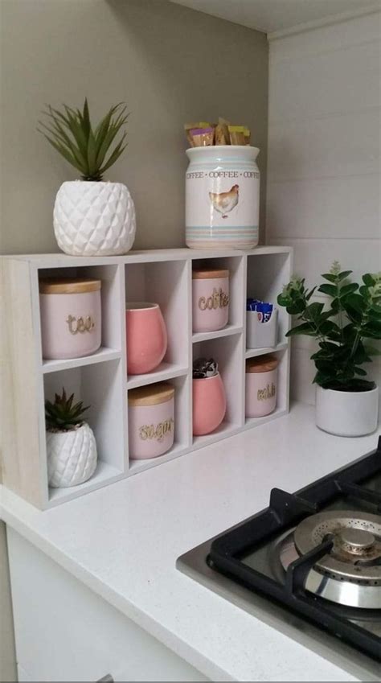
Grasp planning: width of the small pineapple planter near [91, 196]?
0.10 m
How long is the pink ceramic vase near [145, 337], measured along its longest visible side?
0.11 m
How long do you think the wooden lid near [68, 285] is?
0.09 m
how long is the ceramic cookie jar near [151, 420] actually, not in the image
0.12 m
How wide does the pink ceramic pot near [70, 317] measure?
0.09 m
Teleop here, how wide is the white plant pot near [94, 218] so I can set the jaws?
0.13 m
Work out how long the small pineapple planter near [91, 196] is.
0.23 m
